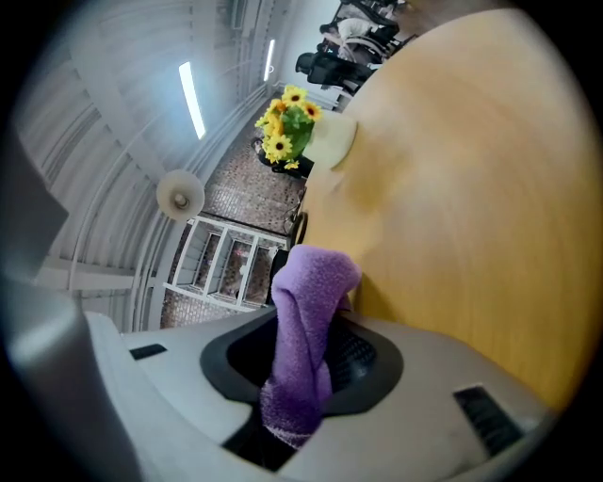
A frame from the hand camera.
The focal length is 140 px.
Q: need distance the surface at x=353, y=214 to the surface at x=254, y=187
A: roughly 2826 millimeters
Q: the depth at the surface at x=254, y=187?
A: roughly 2631 millimeters
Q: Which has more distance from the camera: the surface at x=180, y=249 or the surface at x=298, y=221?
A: the surface at x=180, y=249
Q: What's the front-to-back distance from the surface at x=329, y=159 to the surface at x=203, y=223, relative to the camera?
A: roughly 1632 millimeters
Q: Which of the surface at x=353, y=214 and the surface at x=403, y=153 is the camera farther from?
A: the surface at x=353, y=214
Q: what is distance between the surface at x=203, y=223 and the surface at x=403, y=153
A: roughly 2403 millimeters
